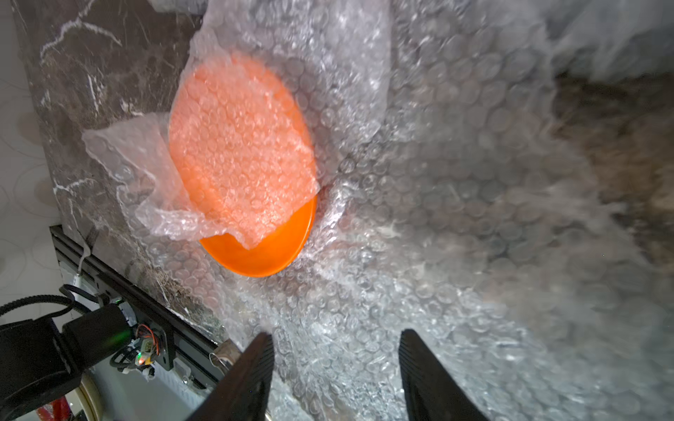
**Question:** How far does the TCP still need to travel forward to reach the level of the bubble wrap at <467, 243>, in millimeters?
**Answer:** 46 millimeters or so.

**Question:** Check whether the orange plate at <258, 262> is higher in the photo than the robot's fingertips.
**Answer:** Yes.

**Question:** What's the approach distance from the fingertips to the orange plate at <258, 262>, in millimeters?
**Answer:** I'd say 86 millimeters.

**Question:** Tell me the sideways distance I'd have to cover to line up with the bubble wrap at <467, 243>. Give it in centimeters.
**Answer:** About 7.1 centimeters to the right.

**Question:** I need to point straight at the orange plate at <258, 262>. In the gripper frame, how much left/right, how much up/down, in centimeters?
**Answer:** The alignment correction needed for the orange plate at <258, 262> in the gripper frame is 6.2 centimeters to the left and 3.0 centimeters down.

